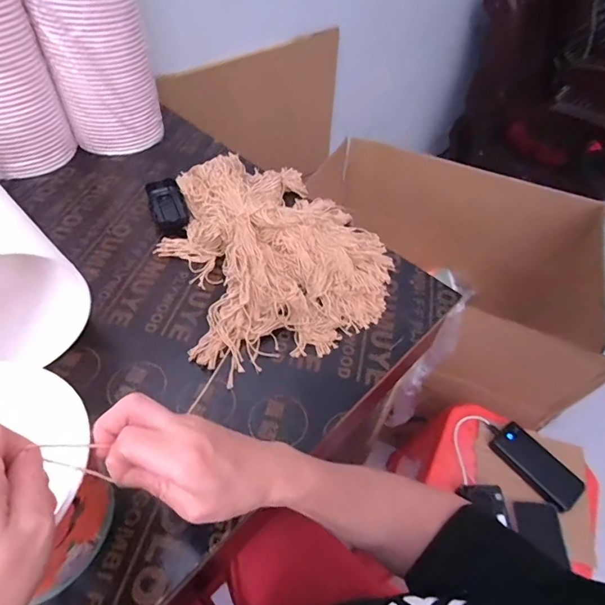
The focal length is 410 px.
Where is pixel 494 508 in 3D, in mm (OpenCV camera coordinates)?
(318, 342, 680)

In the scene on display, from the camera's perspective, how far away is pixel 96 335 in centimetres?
50.2

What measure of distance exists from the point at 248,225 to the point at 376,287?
201 mm

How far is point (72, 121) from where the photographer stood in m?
0.725

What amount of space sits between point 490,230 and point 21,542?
128.1 centimetres

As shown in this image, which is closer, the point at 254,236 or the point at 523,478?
the point at 254,236

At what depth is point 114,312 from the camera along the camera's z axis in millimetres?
525

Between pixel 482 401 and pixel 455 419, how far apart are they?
0.146 m

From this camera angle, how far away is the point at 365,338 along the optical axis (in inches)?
20.53

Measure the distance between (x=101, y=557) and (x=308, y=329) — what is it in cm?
30.5

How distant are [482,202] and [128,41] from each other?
93.3cm

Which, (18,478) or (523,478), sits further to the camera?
(523,478)

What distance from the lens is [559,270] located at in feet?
3.899

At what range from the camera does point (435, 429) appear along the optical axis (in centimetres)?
103.1

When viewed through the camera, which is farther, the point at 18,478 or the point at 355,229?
the point at 355,229

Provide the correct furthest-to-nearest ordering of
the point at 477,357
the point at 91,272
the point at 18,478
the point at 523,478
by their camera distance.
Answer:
the point at 477,357 > the point at 523,478 > the point at 91,272 > the point at 18,478

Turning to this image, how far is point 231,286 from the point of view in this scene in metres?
0.552

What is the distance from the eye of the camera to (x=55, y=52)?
626 mm

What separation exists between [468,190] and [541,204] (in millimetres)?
192

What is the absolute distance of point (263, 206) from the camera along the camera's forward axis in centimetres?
59.0

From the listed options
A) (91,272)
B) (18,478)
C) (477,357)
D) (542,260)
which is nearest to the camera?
(18,478)

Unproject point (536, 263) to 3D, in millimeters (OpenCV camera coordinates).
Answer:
(695, -114, 1217)

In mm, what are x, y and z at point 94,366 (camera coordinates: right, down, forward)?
(-242, 74, 476)
